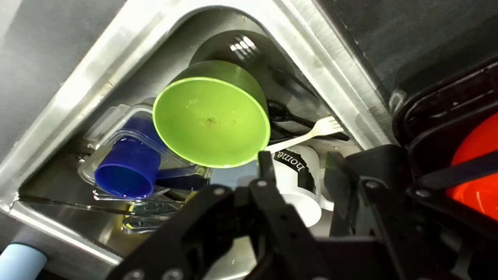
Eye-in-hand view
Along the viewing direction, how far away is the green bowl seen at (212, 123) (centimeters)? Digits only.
39.7

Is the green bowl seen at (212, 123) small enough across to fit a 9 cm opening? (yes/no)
no

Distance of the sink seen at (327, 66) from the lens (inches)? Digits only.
9.1

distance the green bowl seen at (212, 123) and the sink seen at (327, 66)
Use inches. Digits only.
8.1

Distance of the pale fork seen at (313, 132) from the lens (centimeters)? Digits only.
42.6

